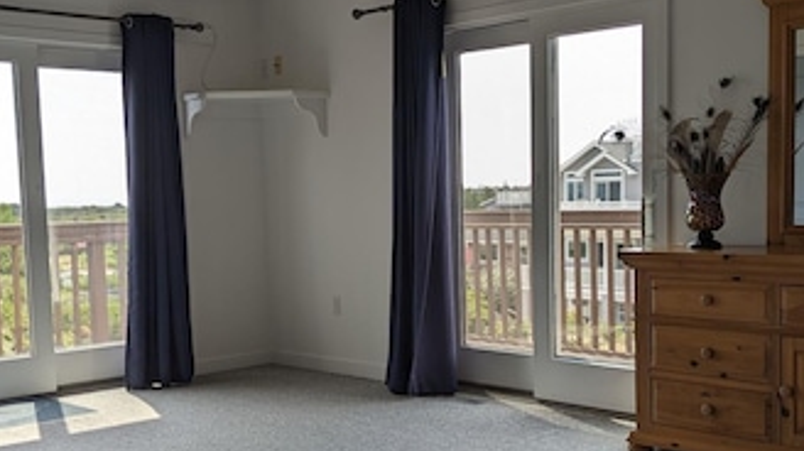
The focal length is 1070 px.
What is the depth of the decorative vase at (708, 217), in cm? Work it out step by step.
Opposite edges: (706, 190), (704, 250)
Real size ≈ 23.3 cm
Apparent size = √((706 − 704)² + (250 − 190)²) = 60 px
Distance = focal length × real size / apparent size = 1070 × 23.3 / 60 = 415.5 cm
